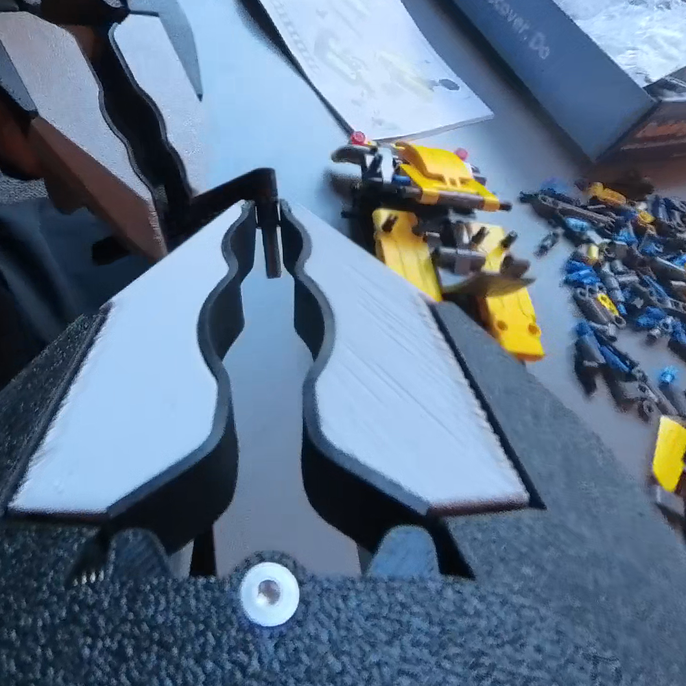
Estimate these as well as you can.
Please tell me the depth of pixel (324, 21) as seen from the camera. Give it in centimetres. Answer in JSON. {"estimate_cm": 35.6}
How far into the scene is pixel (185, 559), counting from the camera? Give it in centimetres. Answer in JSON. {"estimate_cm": 19.3}
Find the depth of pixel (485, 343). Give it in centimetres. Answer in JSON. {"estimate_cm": 9.4}
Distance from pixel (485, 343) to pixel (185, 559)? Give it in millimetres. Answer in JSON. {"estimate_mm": 148}
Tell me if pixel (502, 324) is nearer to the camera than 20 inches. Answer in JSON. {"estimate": true}
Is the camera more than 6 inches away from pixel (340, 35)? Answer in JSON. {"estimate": true}
